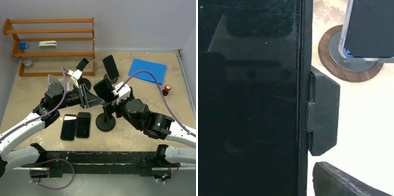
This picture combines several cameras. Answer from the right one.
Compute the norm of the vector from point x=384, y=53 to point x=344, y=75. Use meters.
0.062 m
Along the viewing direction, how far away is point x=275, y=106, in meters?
0.100 m
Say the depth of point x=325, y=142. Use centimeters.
10.8 cm
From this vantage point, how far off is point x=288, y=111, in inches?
4.0 in
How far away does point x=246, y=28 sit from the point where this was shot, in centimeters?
9.1 cm
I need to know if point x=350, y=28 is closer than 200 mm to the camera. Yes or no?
no
